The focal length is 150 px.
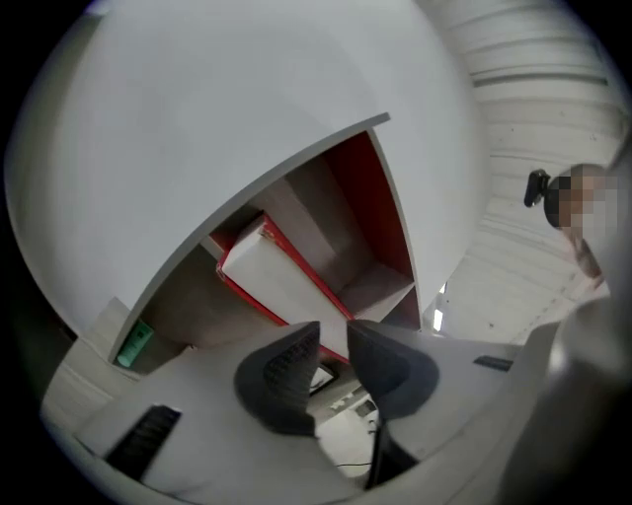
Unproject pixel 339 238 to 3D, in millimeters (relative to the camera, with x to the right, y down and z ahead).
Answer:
(38, -26, 333)

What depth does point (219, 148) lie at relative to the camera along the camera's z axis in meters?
0.19

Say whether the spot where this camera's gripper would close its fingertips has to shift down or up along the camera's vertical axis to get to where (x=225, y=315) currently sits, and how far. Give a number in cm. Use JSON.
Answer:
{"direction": "down", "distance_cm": 9.1}

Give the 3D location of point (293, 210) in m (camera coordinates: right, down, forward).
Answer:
(-0.053, -0.073, 0.271)

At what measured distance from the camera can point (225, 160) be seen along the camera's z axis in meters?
0.20

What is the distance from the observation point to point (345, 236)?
33.7 cm

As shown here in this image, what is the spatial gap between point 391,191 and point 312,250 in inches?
7.47

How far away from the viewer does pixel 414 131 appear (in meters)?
0.34

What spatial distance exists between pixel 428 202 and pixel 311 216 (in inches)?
17.67

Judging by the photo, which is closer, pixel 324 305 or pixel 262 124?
pixel 324 305

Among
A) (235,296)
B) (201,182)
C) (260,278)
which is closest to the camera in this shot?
(260,278)

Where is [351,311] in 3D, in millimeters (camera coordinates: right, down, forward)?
(66, 142, 324)

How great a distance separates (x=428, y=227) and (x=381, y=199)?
422mm

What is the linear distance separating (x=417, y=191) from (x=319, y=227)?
361mm

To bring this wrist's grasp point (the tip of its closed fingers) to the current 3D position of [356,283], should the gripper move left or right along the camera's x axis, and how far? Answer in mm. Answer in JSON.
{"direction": "right", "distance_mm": 81}

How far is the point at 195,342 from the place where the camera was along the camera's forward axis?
258mm

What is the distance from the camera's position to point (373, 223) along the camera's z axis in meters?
0.29

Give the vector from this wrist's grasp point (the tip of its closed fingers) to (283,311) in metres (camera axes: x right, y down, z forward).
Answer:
(-0.044, 0.004, 0.020)

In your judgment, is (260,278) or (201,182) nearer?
(260,278)

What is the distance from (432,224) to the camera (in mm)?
509

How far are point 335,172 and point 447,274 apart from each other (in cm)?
98.6

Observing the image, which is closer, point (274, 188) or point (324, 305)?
point (324, 305)

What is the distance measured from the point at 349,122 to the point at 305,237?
0.888 feet

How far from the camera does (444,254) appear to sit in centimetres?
66.1

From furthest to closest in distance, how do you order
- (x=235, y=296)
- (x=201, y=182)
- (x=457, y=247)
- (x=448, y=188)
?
(x=457, y=247) → (x=448, y=188) → (x=235, y=296) → (x=201, y=182)

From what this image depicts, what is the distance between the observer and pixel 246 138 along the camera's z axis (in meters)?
0.20

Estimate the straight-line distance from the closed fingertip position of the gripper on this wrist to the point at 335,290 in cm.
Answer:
26.9
